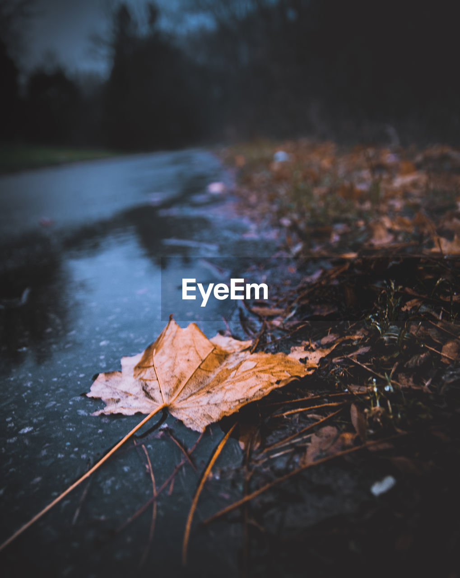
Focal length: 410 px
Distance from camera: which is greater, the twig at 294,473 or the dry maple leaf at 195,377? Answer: dry maple leaf
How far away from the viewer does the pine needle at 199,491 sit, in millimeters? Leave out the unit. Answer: 196
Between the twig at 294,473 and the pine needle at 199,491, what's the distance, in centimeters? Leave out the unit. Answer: 4.6
